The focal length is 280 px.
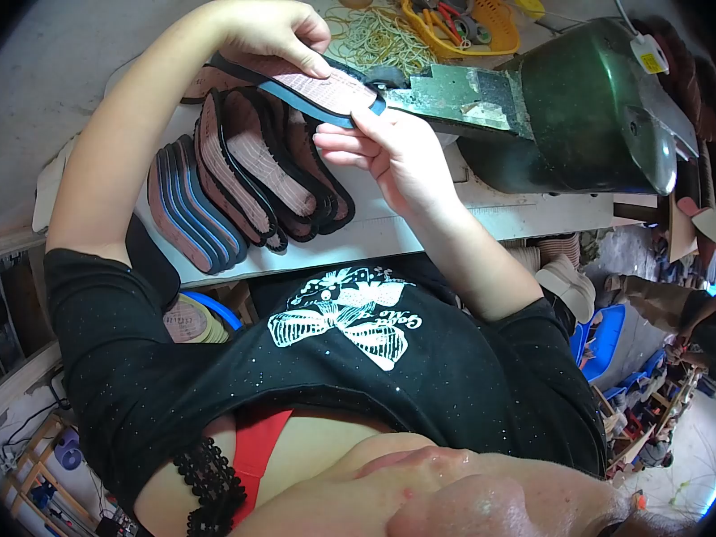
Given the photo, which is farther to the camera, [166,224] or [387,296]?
[166,224]

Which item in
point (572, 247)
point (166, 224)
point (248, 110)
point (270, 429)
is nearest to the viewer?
point (270, 429)

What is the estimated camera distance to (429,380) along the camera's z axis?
19.5 cm

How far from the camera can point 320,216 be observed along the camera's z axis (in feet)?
1.160

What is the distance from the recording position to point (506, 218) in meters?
0.446

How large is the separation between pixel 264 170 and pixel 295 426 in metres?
0.288

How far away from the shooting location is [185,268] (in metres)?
0.401

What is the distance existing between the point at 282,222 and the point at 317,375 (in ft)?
0.867

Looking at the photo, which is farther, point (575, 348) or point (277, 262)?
point (575, 348)

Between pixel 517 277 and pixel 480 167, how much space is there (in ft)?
0.740

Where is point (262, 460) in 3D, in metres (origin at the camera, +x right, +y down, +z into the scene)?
(-0.067, 0.133, 0.148)

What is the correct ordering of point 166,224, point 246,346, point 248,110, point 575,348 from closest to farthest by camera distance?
point 246,346 < point 248,110 < point 166,224 < point 575,348

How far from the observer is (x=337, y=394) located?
175mm

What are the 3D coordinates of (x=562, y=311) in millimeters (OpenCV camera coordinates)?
(714, 143, 753)

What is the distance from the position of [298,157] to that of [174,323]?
13.49 inches

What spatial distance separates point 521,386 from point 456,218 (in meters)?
0.152

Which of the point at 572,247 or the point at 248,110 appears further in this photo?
the point at 572,247

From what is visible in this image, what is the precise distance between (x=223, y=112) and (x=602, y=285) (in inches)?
78.01

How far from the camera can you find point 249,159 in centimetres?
30.7

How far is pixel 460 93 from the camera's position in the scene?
0.223 metres

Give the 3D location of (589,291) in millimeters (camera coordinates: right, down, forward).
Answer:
(816, 73, 703)

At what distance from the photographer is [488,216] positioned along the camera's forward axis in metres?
0.442

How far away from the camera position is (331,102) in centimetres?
21.0
